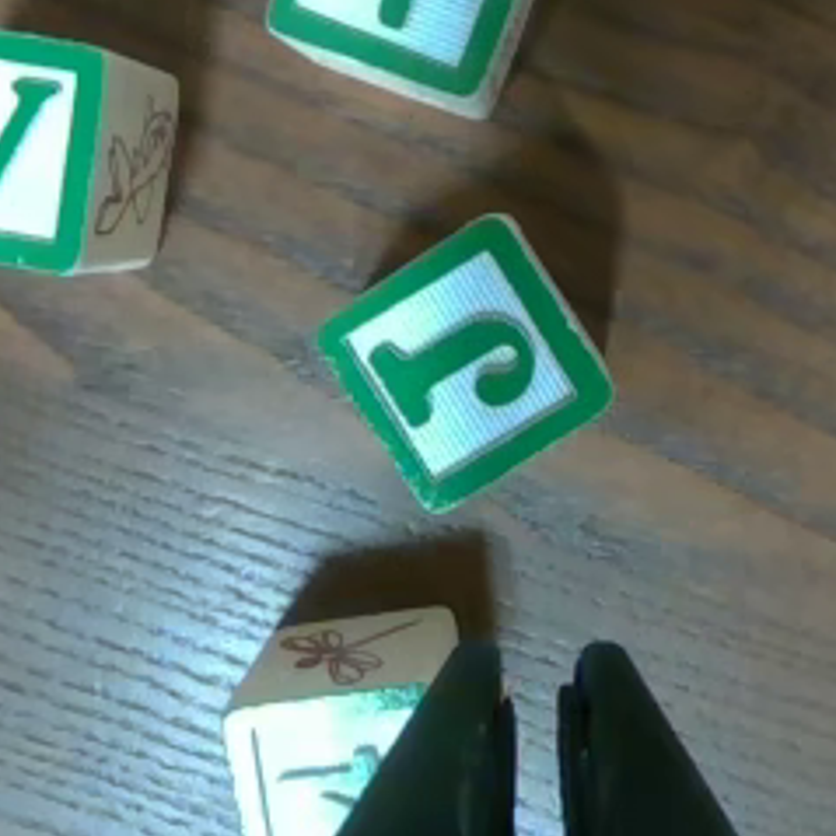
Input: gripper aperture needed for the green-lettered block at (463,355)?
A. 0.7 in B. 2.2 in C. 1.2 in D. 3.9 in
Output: C
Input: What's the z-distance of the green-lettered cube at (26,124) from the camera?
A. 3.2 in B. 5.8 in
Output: B
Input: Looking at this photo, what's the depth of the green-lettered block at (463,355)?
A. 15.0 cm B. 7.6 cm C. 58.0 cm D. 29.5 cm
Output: A
